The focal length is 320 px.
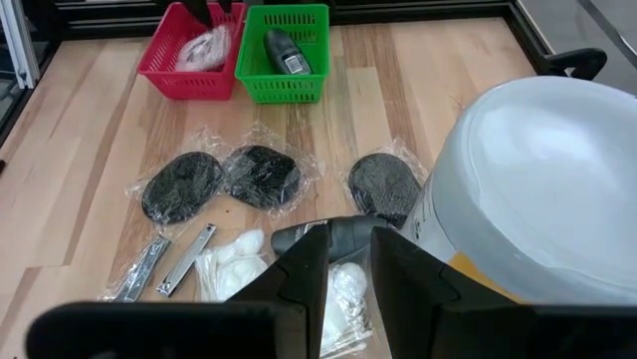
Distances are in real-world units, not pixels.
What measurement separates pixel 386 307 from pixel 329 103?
0.375 m

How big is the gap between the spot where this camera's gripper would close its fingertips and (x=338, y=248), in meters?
0.191

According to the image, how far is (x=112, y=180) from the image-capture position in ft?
1.237

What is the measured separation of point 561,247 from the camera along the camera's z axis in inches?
4.19

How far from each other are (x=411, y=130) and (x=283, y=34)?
0.222m

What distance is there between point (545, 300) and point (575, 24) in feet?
8.614

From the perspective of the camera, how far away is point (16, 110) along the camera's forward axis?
0.439 m

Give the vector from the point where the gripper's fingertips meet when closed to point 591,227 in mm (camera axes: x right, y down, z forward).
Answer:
(83, -2, 1)

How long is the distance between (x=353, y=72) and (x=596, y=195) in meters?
0.390

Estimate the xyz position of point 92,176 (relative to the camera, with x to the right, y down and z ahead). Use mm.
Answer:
(-272, -6, 382)

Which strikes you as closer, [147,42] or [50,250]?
[50,250]

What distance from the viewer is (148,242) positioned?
0.337 meters

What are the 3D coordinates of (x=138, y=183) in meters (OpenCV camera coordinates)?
(-0.211, 0.004, 0.375)

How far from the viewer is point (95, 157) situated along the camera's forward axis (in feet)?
1.298

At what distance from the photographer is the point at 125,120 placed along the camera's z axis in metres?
0.427

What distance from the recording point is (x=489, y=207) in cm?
11.6

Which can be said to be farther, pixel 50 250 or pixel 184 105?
pixel 184 105

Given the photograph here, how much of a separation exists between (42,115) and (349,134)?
41.7 cm

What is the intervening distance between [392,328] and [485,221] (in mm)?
58

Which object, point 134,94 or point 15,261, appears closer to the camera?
point 15,261

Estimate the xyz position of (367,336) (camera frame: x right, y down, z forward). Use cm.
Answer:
(4.1, 13.1, 27.1)

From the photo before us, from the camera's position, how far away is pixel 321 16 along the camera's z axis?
458 mm

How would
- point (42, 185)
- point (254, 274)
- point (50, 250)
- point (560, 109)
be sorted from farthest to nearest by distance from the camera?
1. point (42, 185)
2. point (50, 250)
3. point (254, 274)
4. point (560, 109)

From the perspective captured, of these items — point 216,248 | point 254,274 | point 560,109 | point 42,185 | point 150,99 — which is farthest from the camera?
point 150,99

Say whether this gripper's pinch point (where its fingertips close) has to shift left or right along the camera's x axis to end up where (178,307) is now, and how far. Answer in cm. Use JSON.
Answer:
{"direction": "left", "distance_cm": 2.6}

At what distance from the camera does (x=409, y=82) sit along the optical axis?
1.487ft

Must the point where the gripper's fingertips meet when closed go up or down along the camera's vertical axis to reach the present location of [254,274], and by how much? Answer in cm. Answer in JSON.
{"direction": "down", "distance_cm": 6.4}
